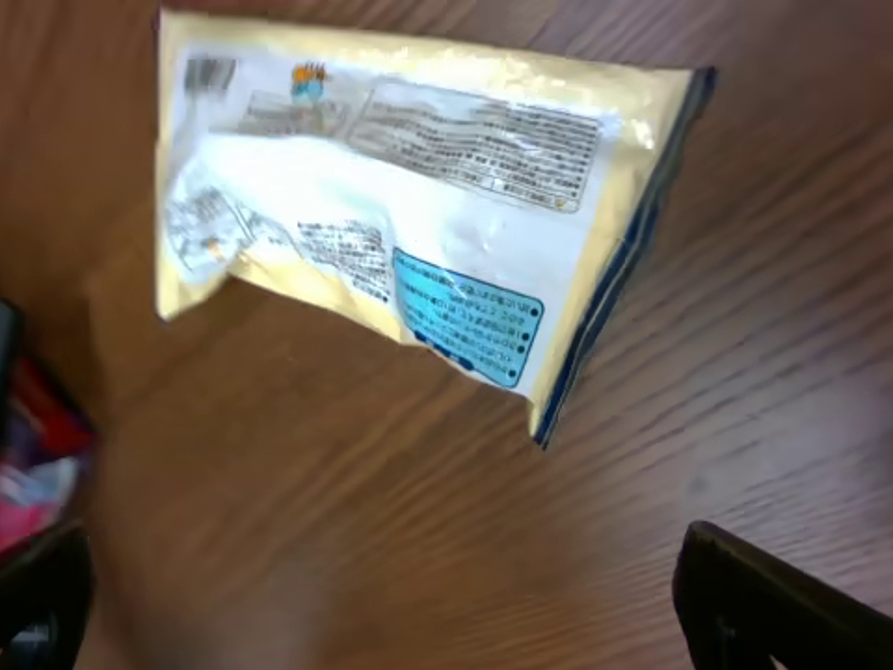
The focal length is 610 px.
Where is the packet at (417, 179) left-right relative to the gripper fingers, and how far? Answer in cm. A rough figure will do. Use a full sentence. The sideways correction needed to align the end effector with the packet at (417, 179) is 1cm right.
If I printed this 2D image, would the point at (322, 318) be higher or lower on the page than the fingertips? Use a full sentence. The point at (322, 318) is higher in the 2D image.
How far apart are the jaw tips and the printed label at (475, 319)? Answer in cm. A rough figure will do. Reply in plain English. Straight-line range from the fingertips to the printed label at (475, 319): 13cm.
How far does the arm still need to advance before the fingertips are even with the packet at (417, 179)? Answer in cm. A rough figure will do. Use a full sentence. Projected onto the approach axis, the distance from the fingertips to the packet at (417, 179) comes to 15cm.
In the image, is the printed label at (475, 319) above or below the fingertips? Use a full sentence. The printed label at (475, 319) appears above the fingertips in the image.
